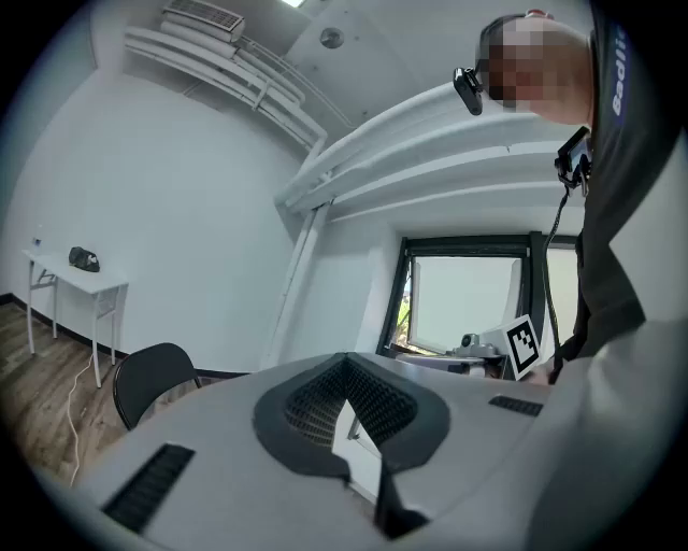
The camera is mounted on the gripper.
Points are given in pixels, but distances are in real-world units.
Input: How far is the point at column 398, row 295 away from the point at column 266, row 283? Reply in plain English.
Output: The distance is about 4.4 ft.
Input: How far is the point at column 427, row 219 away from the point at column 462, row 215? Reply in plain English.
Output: The distance is about 0.8 ft.
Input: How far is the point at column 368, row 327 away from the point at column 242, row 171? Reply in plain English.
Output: The distance is about 6.3 ft.
